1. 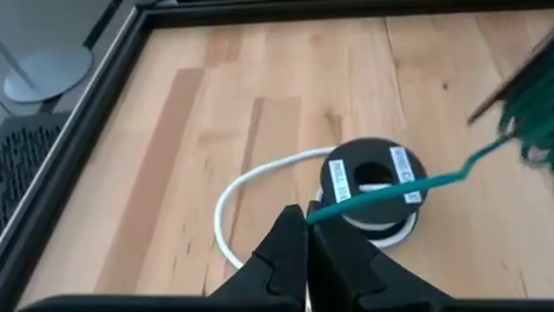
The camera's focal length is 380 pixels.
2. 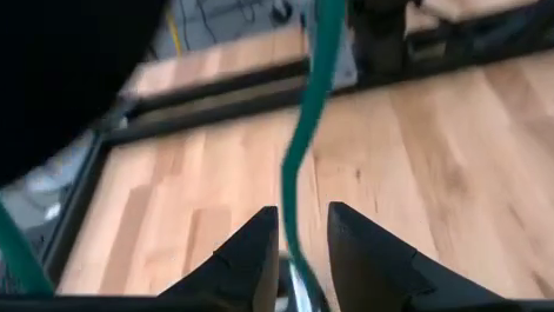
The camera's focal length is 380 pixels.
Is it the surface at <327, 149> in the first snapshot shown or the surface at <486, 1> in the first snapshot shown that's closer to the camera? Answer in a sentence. In the comparison between the surface at <327, 149> in the first snapshot shown and the surface at <486, 1> in the first snapshot shown, the closer to the camera is the surface at <327, 149> in the first snapshot shown.
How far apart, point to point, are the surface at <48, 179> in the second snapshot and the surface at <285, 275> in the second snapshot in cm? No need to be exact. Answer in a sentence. The direct distance between the surface at <48, 179> in the second snapshot and the surface at <285, 275> in the second snapshot works out to 186 cm.
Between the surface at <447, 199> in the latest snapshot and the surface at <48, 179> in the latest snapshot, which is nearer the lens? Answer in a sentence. The nearer to the camera, of the surface at <48, 179> in the latest snapshot and the surface at <447, 199> in the latest snapshot, is the surface at <447, 199> in the latest snapshot.
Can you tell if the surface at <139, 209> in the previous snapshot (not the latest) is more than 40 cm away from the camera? nope
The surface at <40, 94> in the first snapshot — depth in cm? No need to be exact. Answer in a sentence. The camera is separated from the surface at <40, 94> in the first snapshot by 161 cm.
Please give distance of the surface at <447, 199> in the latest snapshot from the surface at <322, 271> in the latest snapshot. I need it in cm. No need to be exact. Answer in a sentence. As the crow flies, the surface at <447, 199> in the latest snapshot to the surface at <322, 271> in the latest snapshot is 12 cm.
